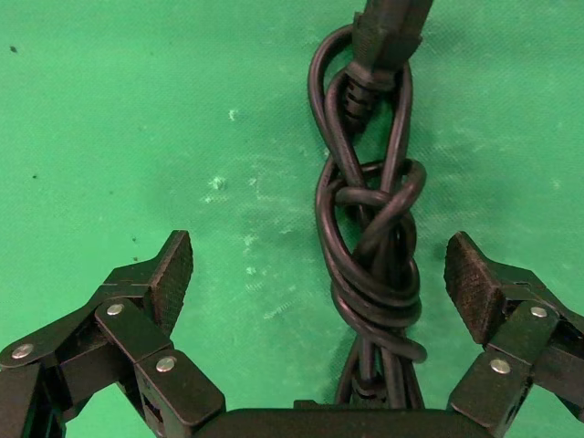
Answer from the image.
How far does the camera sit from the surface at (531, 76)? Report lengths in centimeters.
Depth: 15.4 centimeters.
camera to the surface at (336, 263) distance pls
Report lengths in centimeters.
It's roughly 14.8 centimeters from the lens.
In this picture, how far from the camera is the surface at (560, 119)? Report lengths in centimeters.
15.5 centimeters from the camera.
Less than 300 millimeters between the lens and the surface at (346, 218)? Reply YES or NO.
YES.
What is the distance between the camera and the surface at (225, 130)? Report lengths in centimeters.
It's roughly 17.1 centimeters from the lens.
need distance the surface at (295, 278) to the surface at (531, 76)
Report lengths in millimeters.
Best guess: 126 millimeters.
